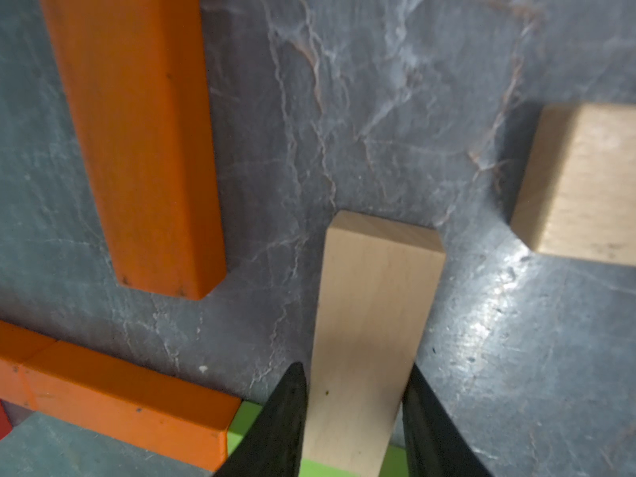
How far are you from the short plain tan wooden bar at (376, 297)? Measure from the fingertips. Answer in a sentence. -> The gap from the gripper tips to the short plain tan wooden bar at (376, 297) is around 0.042 meters.
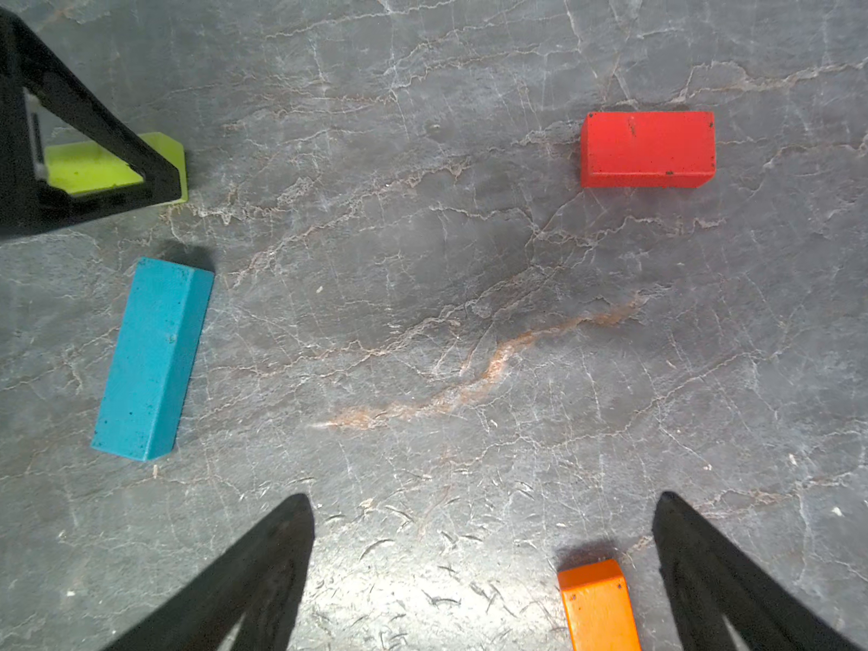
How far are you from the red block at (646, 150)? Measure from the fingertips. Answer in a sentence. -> The gap from the gripper tips to the red block at (646, 150) is around 0.168 meters.
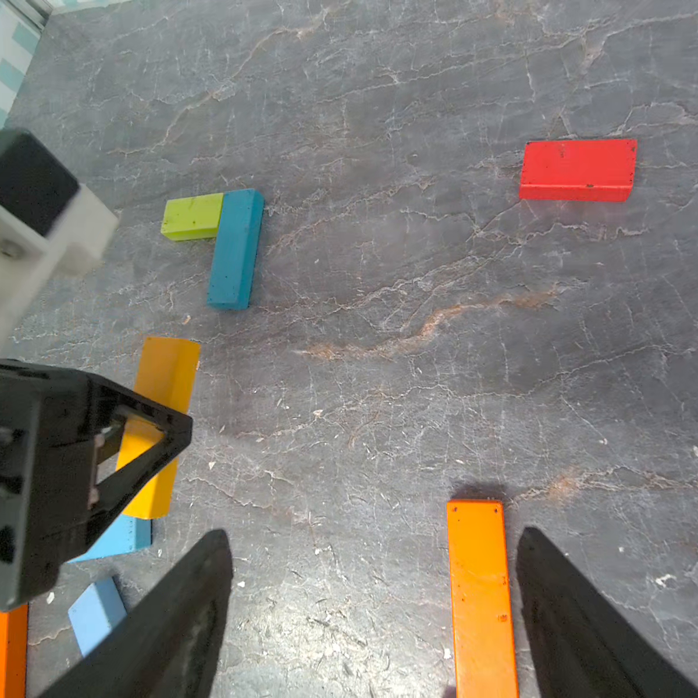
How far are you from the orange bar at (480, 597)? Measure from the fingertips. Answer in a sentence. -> The gap from the gripper tips to the orange bar at (480, 597) is around 0.136 meters.
